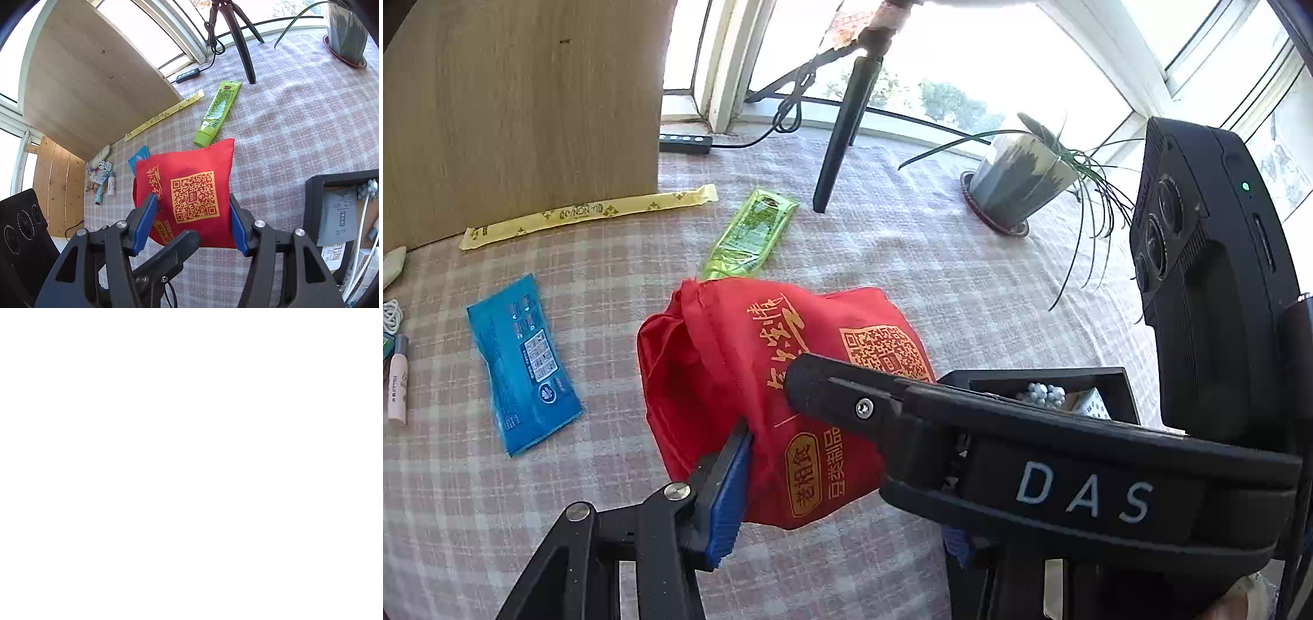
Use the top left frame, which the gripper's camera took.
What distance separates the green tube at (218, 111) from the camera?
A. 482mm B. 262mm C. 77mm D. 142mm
B.
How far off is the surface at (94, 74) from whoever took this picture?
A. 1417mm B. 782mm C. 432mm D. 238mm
D.
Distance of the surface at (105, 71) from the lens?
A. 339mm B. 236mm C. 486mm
B.
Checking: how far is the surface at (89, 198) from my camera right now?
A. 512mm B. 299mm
A.
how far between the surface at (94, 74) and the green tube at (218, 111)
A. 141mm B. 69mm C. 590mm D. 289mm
D.
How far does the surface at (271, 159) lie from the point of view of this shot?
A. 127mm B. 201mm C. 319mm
B.
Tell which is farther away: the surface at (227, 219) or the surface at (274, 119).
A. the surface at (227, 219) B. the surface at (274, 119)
B.
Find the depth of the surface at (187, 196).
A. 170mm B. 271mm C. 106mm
C.
